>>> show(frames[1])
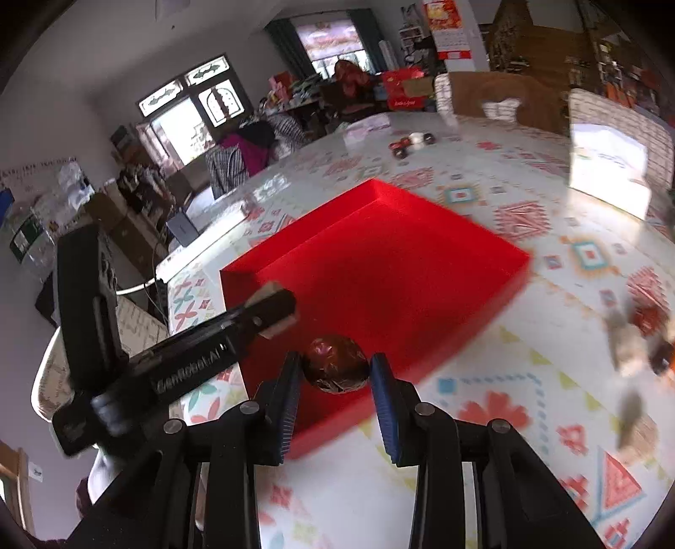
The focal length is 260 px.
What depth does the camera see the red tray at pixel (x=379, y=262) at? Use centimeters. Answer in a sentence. The camera is 25.5 centimetres from the red tray at pixel (x=379, y=262).
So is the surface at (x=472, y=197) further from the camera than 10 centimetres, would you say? Yep.
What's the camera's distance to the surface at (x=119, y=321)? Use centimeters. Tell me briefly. It's about 46.2 centimetres away.
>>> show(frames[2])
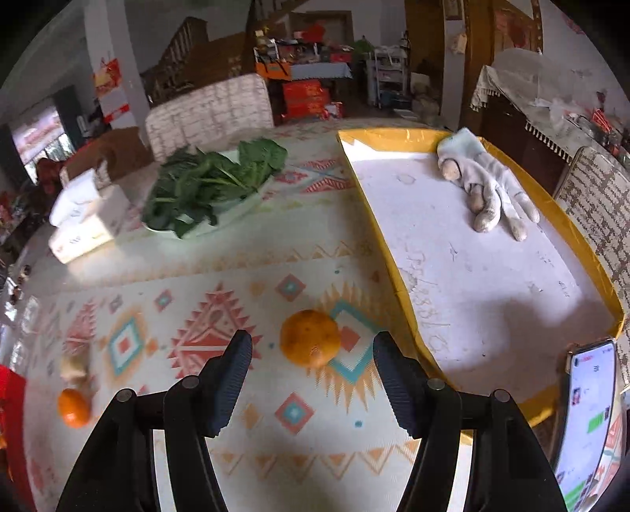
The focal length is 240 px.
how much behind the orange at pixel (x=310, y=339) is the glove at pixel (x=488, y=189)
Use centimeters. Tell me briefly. 6.6 centimetres more distance.
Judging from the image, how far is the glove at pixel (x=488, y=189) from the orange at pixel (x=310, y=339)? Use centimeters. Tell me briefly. About 22.6 centimetres.
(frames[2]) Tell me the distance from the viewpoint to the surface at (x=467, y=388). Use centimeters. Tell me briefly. 11.0 centimetres from the camera.
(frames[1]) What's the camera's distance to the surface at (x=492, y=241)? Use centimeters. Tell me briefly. 18.9 centimetres from the camera.
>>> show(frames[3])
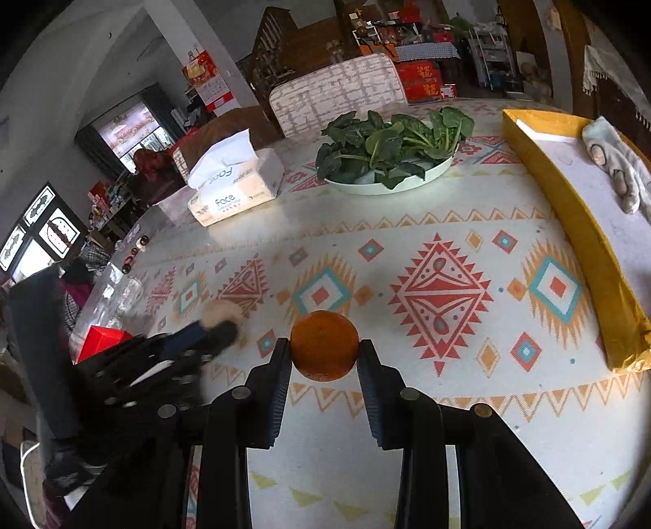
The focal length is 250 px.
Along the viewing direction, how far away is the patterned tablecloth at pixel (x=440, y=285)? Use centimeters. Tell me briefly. That's 15.9 centimetres.
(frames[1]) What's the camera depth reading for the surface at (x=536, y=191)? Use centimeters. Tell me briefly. About 24.7 centimetres.
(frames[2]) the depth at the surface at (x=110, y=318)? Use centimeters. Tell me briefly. Approximately 17.3 centimetres.
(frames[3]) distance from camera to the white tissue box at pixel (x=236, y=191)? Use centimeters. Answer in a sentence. The white tissue box at pixel (x=236, y=191) sits about 31.2 centimetres away.
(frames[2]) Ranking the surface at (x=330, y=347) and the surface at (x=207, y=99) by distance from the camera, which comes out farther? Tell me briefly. It would be the surface at (x=207, y=99).
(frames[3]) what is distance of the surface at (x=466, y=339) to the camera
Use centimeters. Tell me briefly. The surface at (x=466, y=339) sits about 13.0 centimetres away.
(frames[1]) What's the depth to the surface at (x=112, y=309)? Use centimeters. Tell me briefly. 9.9 centimetres from the camera.
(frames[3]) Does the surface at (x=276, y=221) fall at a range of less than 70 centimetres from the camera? Yep.
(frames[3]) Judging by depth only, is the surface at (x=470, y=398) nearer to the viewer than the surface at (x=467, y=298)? Yep.
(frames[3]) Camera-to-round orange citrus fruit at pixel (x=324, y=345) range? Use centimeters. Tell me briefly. Maybe 10.6 centimetres.
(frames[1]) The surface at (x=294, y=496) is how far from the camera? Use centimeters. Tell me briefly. Looks like 13.6 centimetres.
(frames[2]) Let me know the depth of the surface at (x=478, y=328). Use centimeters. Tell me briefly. Depth: 13.3 centimetres.
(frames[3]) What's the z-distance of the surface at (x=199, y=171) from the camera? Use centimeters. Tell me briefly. About 32.4 centimetres.
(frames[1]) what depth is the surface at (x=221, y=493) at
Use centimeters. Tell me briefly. Depth: 4.2 centimetres.
